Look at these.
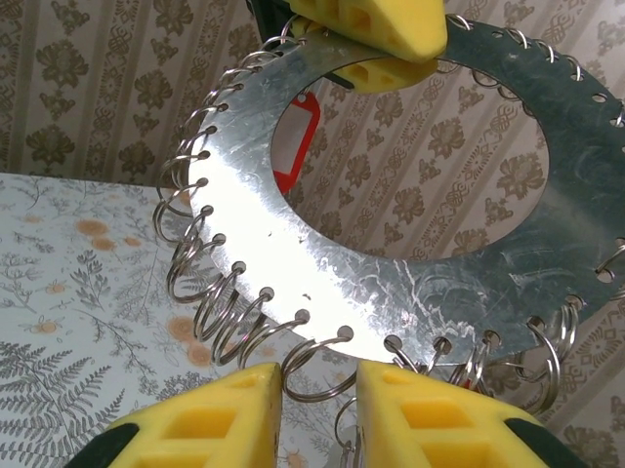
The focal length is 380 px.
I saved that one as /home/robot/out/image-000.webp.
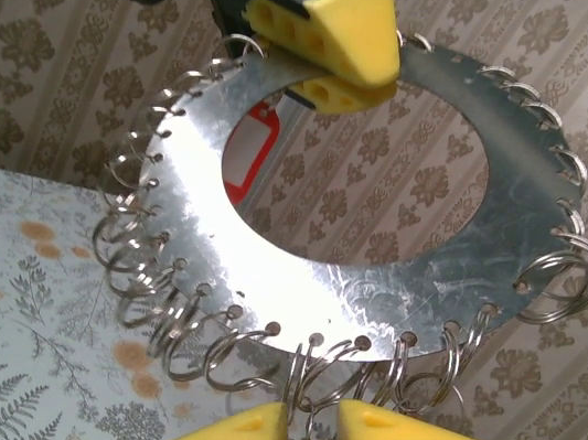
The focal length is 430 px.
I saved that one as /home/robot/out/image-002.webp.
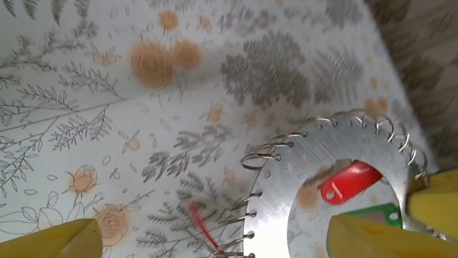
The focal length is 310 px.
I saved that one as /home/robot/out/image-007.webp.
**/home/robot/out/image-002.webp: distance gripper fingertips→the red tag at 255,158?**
0.11 m away.

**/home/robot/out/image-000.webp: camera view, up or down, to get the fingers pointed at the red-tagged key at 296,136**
Up, in the image.

